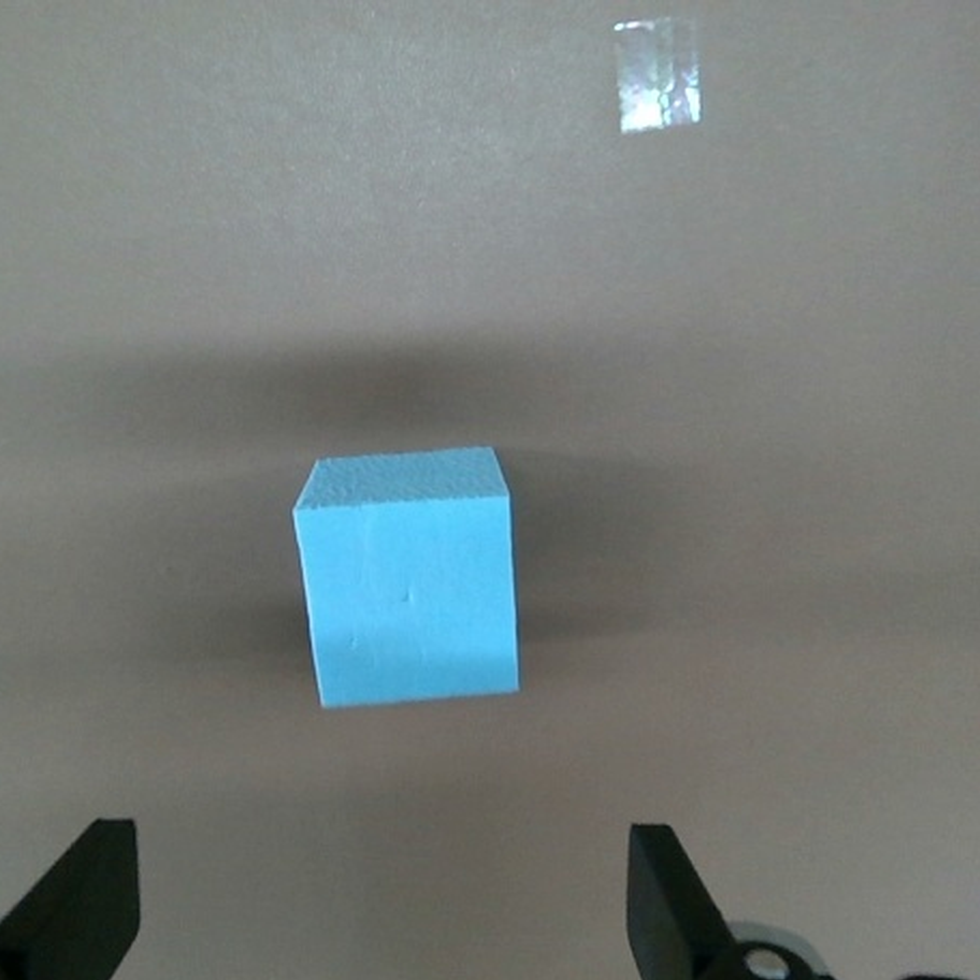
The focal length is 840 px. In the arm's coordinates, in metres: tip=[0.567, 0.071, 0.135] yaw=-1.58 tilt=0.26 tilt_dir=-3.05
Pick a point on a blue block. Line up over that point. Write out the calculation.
Blue block: at (409, 577)
Going straight down, the gripper lands at: (394, 638)
Offset right in the image ≈ 0.005 m
Offset up in the image ≈ 0.019 m
Image right, in the arm's axes = (cos(yaw), sin(yaw)) = (cos(-1.58), sin(-1.58)) = (-0.009, -1.000)
Image up, in the arm's axes = (-sin(yaw), cos(yaw)) = (1.000, -0.009)
Move = offset right × image right + offset up × image up = 0.005 × (-0.009, -1.000) + 0.019 × (1.000, -0.009) = (0.019, -0.005) m
Target = tip + move = (0.567, 0.071) + (0.019, -0.005) = (0.586, 0.066) m
Length of the move = √(0.019² + (-0.005)²) = 0.01965 m
Lined up already (within 0.02 m)? 0.01965 < 0.02, so yes
